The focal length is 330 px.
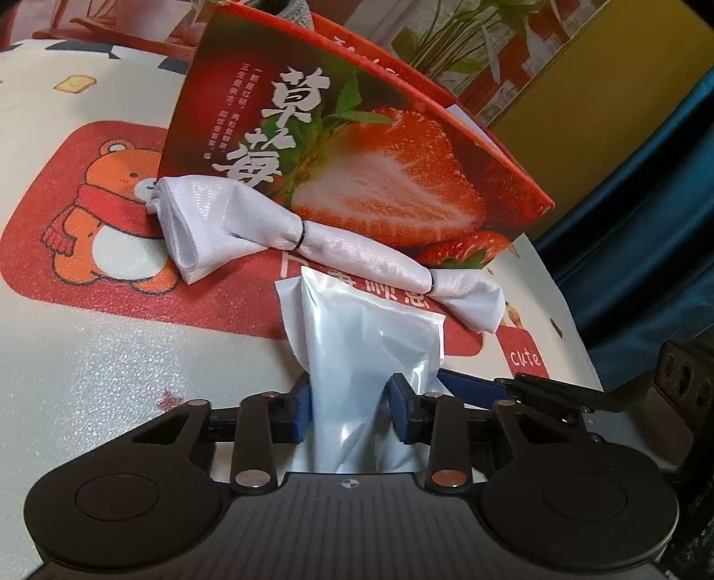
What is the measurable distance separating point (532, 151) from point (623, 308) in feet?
1.31

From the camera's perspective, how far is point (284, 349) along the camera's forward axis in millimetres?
173

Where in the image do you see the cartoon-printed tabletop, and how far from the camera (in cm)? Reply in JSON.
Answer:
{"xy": [89, 335], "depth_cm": 11.4}

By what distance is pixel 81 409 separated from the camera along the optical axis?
0.10 meters

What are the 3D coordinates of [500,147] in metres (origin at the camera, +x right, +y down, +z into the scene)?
(0.160, -0.162, 0.307)

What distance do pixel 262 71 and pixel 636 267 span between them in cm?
65.2

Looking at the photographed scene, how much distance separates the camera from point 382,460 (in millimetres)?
141

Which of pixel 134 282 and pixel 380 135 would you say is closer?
pixel 134 282

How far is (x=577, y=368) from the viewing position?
0.41 meters

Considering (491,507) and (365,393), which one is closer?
(491,507)

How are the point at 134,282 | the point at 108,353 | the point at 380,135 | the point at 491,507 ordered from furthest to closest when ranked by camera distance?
the point at 380,135, the point at 134,282, the point at 108,353, the point at 491,507

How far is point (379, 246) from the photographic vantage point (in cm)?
23.4

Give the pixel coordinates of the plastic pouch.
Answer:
(366, 348)

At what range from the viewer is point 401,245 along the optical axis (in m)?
0.26

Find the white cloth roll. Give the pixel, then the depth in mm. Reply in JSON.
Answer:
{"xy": [330, 242], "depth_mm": 209}

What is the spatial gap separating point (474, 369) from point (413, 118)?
196mm

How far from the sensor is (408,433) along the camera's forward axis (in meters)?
0.10

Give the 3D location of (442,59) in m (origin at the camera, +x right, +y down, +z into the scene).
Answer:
(0.169, -0.450, 0.491)

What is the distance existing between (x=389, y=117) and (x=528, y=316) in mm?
328

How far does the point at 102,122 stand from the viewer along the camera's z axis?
0.18 meters

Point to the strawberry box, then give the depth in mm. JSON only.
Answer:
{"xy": [357, 147], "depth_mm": 182}
